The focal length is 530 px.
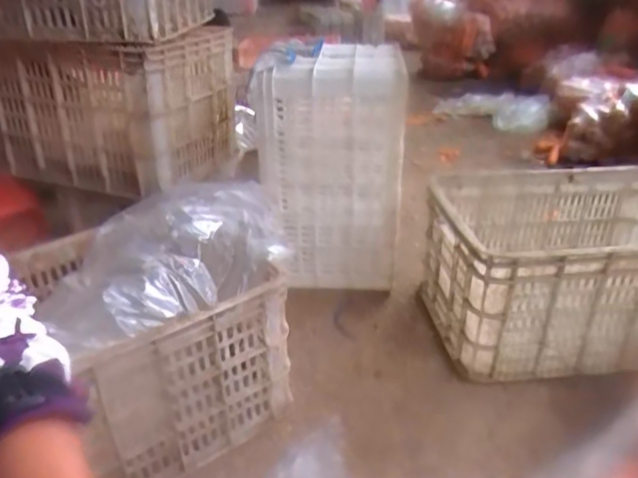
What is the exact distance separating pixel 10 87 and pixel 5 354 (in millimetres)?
1014

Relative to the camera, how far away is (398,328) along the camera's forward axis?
3.690ft

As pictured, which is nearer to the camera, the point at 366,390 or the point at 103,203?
the point at 366,390

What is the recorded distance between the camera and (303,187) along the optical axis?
3.889 feet

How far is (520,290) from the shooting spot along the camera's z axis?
87.4 cm

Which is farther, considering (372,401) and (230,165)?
(230,165)

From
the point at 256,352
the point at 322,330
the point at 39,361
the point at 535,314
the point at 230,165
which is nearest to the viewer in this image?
the point at 39,361

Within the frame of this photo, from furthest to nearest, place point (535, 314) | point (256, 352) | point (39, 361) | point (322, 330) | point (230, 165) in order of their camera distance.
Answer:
point (230, 165) → point (322, 330) → point (535, 314) → point (256, 352) → point (39, 361)

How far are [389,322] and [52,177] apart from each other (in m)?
0.805

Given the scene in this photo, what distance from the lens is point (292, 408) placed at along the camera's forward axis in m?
0.937

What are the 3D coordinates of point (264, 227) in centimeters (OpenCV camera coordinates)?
(-10.2, -2.2, 99.2)

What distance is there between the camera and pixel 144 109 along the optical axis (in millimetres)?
1022

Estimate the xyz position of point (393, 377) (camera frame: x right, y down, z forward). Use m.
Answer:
(0.145, 0.269, 1.036)

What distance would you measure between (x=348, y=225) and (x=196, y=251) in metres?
0.468

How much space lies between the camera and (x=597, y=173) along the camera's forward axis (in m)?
1.120

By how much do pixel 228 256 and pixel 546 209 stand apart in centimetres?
72.1

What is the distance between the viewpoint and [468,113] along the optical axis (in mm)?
2602

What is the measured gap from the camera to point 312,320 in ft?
3.852

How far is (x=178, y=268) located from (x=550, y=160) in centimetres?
161.6

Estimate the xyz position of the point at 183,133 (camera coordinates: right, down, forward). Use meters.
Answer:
(-0.293, -0.229, 1.152)

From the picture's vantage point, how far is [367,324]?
3.737 feet

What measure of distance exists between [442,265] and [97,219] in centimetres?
76.9

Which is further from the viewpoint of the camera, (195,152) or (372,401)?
(195,152)
